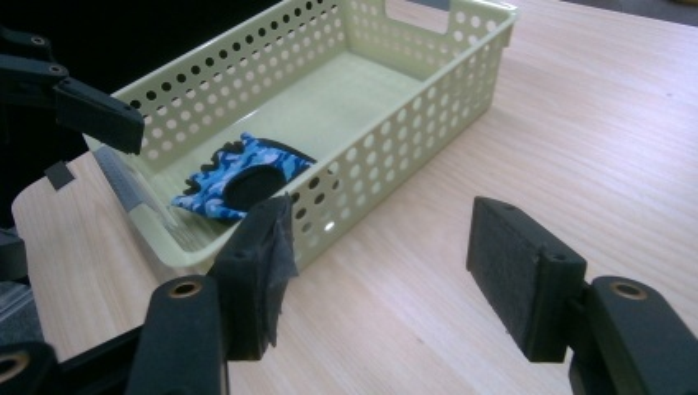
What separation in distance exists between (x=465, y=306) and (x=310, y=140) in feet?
0.657

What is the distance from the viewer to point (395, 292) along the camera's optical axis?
0.758 feet

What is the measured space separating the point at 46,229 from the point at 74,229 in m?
0.032

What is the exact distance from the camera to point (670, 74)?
30.5 centimetres

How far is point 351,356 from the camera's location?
21.2cm

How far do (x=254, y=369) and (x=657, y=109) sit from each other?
0.359 m

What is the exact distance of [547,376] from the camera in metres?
0.187

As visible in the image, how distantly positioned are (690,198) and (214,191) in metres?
0.331

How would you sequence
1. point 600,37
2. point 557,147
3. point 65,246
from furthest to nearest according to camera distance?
point 600,37 > point 65,246 > point 557,147

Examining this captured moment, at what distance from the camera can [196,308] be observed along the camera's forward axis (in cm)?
6.0

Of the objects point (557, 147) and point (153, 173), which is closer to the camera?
point (557, 147)

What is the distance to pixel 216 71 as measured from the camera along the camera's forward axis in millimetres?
336

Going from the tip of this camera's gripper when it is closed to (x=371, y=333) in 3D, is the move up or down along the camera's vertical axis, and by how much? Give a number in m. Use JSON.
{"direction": "down", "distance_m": 0.074}

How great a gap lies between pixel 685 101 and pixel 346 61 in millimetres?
308

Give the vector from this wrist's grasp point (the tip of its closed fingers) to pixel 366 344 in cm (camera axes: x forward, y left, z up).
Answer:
(10.2, -0.2, -8.0)

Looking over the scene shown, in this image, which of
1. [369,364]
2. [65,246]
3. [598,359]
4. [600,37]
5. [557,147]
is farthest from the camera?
[600,37]

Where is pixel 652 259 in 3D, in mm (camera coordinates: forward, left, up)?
(214, -185, -37)

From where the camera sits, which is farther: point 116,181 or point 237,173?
point 237,173

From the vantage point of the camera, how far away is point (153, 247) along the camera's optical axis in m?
0.183

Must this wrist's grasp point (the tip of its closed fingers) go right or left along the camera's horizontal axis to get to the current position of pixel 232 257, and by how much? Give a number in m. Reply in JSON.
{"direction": "left", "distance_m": 0.031}

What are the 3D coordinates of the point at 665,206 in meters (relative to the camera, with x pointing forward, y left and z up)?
(0.233, -0.209, -0.005)

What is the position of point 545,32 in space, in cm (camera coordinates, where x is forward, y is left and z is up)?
(37.6, -21.0, 17.7)

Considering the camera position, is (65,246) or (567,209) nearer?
(567,209)

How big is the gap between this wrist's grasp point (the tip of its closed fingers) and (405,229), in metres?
0.151

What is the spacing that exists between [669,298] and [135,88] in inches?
15.88

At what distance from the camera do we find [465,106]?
0.923 ft

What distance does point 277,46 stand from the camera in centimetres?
36.4
